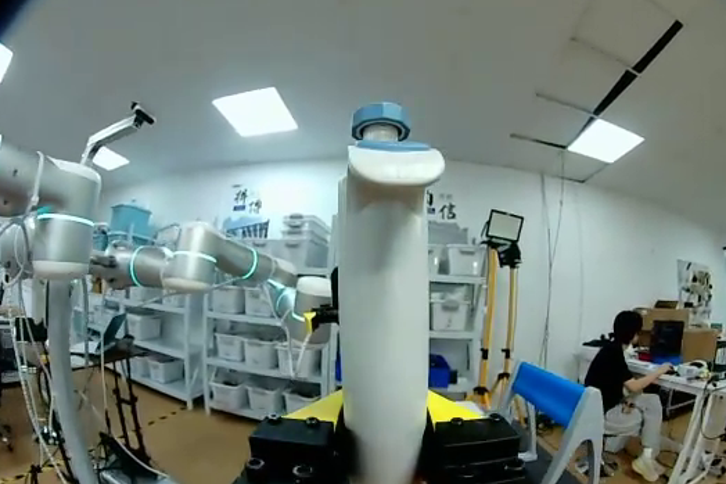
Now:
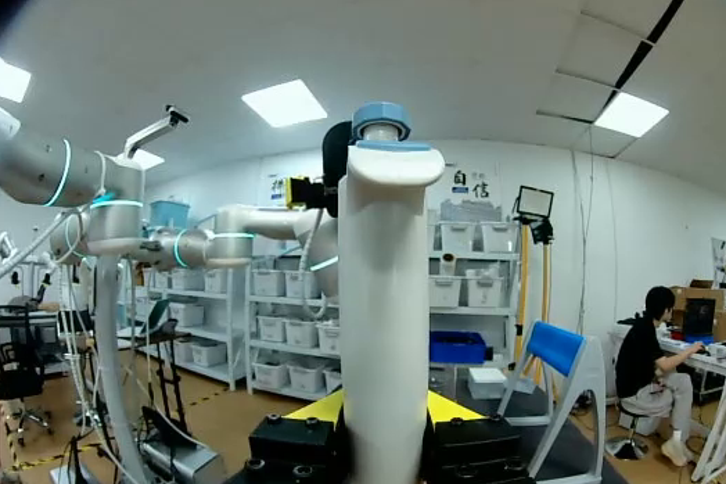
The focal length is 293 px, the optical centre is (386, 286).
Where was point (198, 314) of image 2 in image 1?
[155, 327]
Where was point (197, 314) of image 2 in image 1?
[154, 327]
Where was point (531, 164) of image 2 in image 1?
[500, 187]
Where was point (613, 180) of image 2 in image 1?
[581, 205]
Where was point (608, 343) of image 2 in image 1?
[573, 364]
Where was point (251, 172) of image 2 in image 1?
[215, 181]
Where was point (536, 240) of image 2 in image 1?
[502, 264]
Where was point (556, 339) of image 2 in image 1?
[550, 385]
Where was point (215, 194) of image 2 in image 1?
[177, 202]
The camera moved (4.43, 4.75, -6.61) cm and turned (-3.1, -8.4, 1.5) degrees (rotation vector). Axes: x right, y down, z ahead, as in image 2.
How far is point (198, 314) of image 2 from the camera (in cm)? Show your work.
Same point in image 1: (155, 327)
Lens distortion: too large to triangulate
Estimated depth ≈ 294.6 cm
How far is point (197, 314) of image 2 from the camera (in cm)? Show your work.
Same point in image 1: (154, 327)
Lens distortion: too large to triangulate
Estimated depth ≈ 291.9 cm
